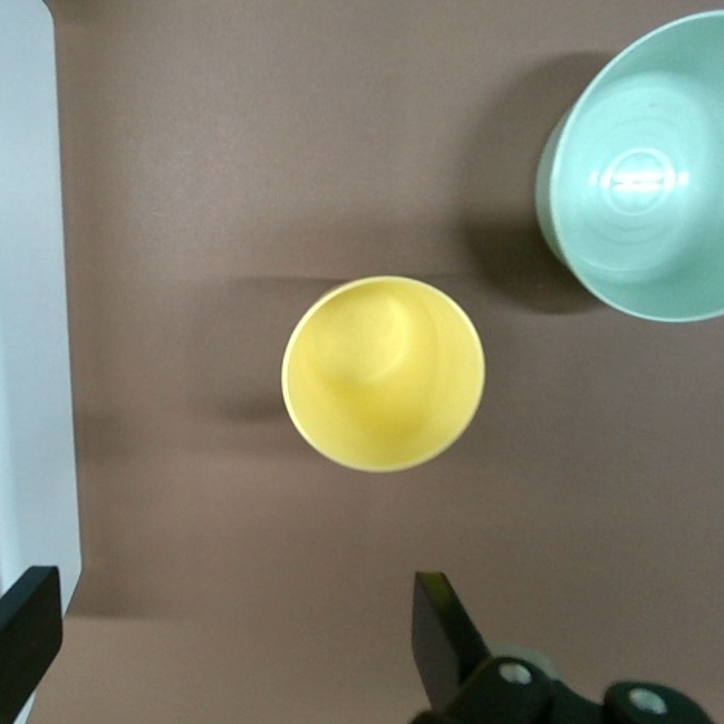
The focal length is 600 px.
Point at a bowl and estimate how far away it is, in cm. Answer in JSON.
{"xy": [650, 181], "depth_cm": 28.6}
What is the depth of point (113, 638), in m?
0.356
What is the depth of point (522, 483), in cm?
32.7
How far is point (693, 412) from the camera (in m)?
0.316
